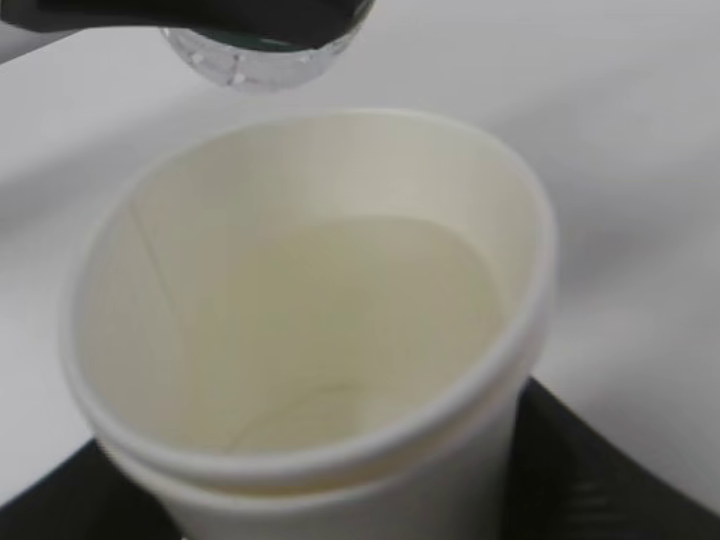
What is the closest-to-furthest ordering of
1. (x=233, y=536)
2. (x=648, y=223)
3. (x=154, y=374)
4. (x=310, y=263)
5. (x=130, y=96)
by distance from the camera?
(x=233, y=536) < (x=154, y=374) < (x=310, y=263) < (x=648, y=223) < (x=130, y=96)

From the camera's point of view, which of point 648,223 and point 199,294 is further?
point 648,223

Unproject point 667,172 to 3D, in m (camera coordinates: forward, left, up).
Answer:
(0.276, -0.126, 0.040)

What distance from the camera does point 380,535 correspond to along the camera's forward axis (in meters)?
0.081

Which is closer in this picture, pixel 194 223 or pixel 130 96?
pixel 194 223

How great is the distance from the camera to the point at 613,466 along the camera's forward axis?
0.085 meters

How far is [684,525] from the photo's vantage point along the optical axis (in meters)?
0.072

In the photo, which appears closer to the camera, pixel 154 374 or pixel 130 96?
pixel 154 374

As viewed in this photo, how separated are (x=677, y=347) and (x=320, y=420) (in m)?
0.129

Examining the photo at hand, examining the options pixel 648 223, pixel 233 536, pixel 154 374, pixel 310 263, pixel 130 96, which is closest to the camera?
pixel 233 536

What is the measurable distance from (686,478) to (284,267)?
13.2 cm

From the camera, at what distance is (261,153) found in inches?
4.74

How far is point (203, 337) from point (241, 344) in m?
0.011

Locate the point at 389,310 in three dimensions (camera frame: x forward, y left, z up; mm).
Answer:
(139, -6, -9)

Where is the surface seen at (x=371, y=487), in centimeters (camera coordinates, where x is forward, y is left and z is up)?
(7.2, -0.1, -2.4)

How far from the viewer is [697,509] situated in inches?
3.00

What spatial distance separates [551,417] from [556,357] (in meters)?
0.135

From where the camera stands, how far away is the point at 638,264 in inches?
9.69

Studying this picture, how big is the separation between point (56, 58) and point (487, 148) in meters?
0.580

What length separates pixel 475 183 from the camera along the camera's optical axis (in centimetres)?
10.8

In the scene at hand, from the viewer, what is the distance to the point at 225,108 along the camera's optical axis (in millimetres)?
423

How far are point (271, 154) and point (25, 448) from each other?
0.201 meters

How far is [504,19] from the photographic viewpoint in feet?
1.340
